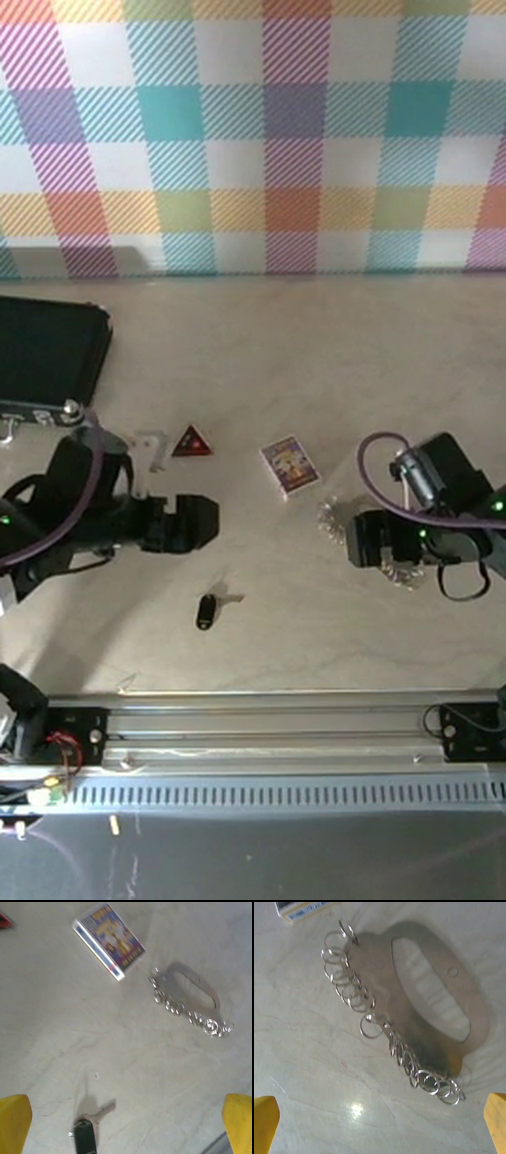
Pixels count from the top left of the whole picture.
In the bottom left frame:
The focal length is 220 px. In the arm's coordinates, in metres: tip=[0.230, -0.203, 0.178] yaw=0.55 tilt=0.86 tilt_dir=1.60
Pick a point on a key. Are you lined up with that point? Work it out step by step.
Key: pixel (86, 1133)
Spot straight below the gripper: (48, 1092)
Gap right in the picture: about 0.042 m
Gap up in the picture: about -0.044 m
Picture right, in the arm's axes = (cos(yaw), sin(yaw)) = (cos(0.55), sin(0.55)) = (0.853, 0.523)
Picture up, in the arm's axes = (-sin(yaw), cos(yaw)) = (-0.523, 0.853)
Move = gap right * picture right + gap up * picture up = 0.042 * (0.853, 0.523) + (-0.044) * (-0.523, 0.853) = (0.059, -0.016) m
Goal = tip + move = (0.230, -0.203) + (0.059, -0.016) = (0.289, -0.219) m
Distance to move = sqrt(0.059^2 + (-0.016)^2) = 0.061 m
Lined up (within 0.02 m)? 0.061 >= 0.02, so no
